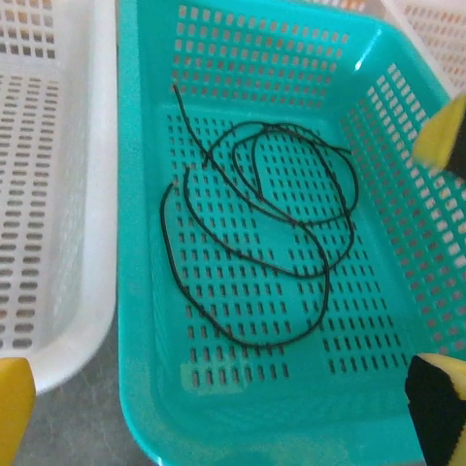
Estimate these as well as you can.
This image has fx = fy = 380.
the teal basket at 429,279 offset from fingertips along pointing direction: 184 millimetres.
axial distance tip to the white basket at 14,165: 218 millimetres.
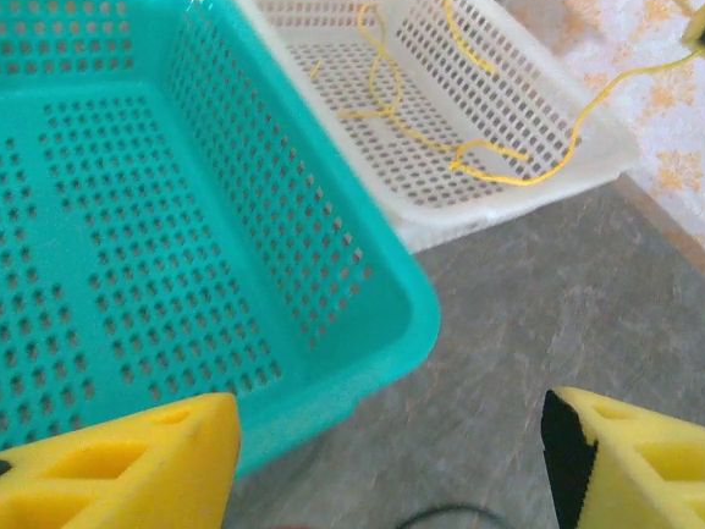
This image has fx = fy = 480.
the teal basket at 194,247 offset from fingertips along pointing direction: 205 millimetres.
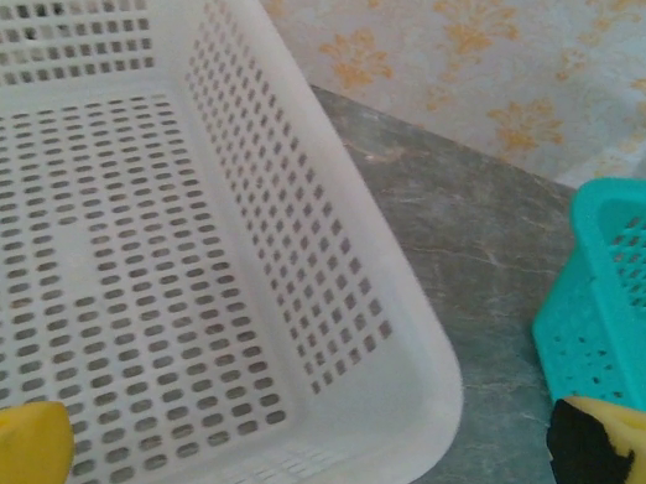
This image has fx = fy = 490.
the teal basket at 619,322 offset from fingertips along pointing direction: 106 millimetres.
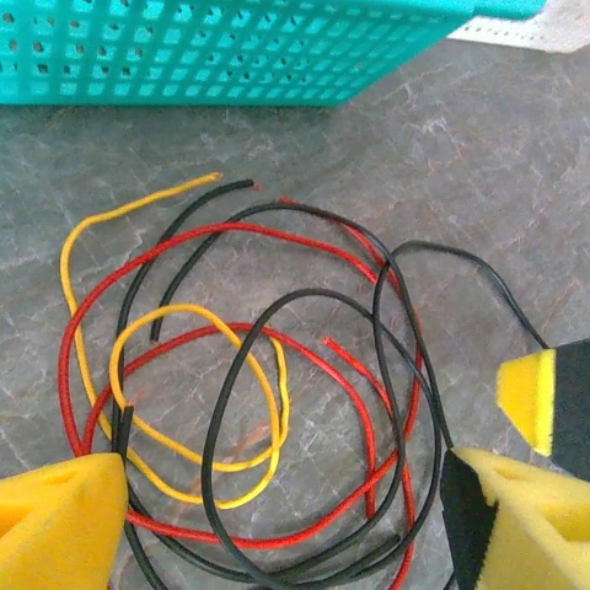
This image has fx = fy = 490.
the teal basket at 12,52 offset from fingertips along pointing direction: 109 millimetres.
